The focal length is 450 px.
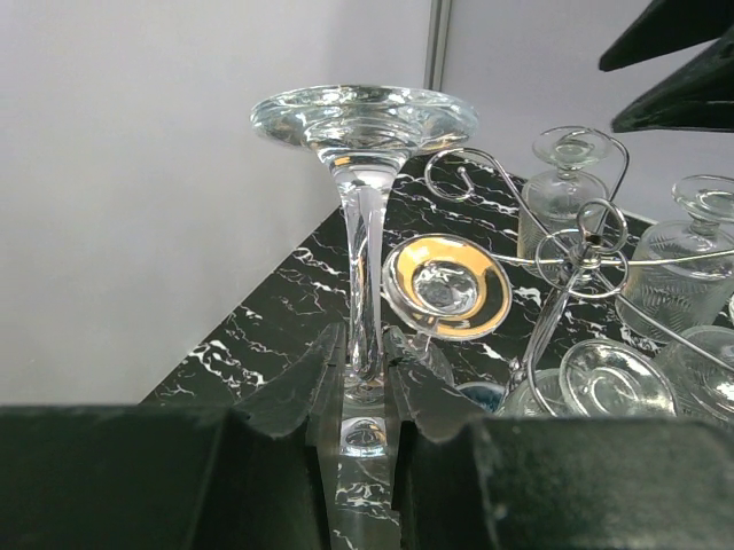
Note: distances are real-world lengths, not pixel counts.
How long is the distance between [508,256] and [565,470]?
0.72 metres

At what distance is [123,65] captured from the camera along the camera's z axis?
368 millimetres

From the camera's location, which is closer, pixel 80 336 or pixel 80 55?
pixel 80 55

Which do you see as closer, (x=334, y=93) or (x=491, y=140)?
(x=334, y=93)

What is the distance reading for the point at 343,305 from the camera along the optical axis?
0.66 meters

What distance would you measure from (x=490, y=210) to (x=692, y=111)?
19.58 inches

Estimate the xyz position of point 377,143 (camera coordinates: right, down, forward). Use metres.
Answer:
(0.003, -0.039, 0.127)

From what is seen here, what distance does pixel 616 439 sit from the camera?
32mm

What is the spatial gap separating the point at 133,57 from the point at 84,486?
0.44 metres

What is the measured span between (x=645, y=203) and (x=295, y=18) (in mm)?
690

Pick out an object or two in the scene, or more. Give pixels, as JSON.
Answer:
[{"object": "wine glass", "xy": [365, 264]}]

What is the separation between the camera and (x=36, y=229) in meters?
0.36

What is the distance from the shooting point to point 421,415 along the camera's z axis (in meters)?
0.08

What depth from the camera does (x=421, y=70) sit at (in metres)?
0.86

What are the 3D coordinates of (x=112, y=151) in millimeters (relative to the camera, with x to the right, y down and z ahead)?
(-227, -113, 393)

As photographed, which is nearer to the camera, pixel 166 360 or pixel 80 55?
pixel 80 55

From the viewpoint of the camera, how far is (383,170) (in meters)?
0.13

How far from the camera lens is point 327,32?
1.882ft
